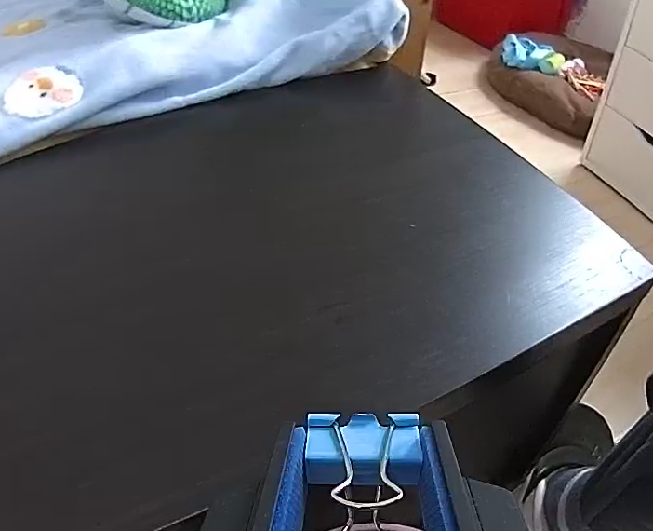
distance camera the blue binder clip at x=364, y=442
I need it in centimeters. Roughly 11.7 cm.
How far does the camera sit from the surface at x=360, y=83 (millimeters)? It's about 602 mm away.
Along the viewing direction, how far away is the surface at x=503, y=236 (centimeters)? The surface at x=503, y=236 sits about 42.4 cm away.
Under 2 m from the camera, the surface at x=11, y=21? Yep
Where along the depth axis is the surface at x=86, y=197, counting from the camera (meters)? Looks like 0.442 m.
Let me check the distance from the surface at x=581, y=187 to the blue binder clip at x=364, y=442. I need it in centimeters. My estimate is 120.8 cm.
